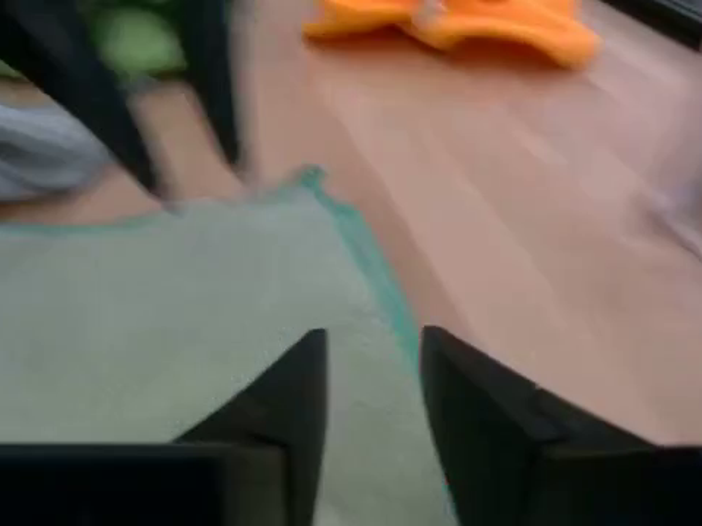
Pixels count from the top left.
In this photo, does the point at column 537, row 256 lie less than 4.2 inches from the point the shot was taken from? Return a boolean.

False

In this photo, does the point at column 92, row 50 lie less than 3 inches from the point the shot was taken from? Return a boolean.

False

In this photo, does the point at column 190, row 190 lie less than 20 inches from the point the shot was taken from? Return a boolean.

True

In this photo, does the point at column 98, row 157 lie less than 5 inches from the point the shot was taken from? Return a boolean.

False

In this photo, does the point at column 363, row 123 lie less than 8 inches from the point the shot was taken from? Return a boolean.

False

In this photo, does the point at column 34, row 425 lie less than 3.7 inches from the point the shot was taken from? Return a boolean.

False

